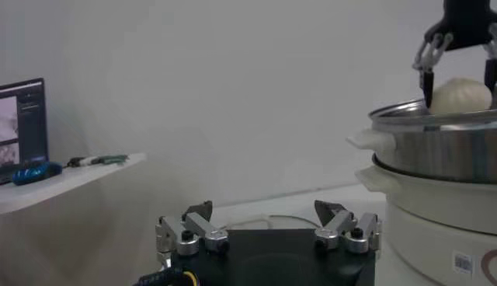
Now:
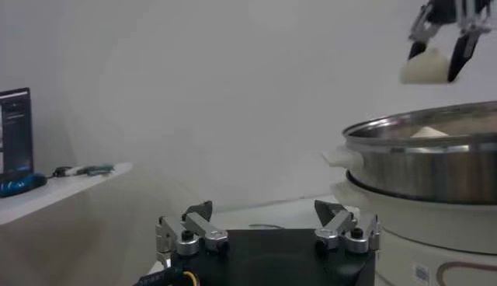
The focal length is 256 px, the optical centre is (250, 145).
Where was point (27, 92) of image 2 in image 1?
[41, 82]
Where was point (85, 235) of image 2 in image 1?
[100, 226]
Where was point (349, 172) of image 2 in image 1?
[375, 156]
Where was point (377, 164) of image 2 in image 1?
[409, 145]
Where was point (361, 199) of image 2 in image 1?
[391, 184]
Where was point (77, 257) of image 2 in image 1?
[92, 248]
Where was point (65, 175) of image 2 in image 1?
[80, 165]
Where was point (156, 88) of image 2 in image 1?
[168, 77]
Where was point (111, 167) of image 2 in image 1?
[126, 156]
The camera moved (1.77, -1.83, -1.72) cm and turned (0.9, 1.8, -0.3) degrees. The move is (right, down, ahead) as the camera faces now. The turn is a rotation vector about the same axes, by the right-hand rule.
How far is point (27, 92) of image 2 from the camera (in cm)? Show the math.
In image 1: (41, 82)
Lens distortion: small
Without the rotation = (41, 82) rotated by (-0.9, -1.8, 0.3) degrees = (28, 83)
Parallax in y = 83 - 92 = -9 px, too small to triangulate
Depth by eye ≈ 66.5 cm
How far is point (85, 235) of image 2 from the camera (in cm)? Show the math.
In image 1: (100, 226)
Lens distortion: small
Without the rotation = (100, 226) rotated by (-0.9, -1.8, 0.3) degrees = (88, 231)
Parallax in y = 231 - 235 = -4 px, too small to triangulate
Depth by eye ≈ 80.9 cm
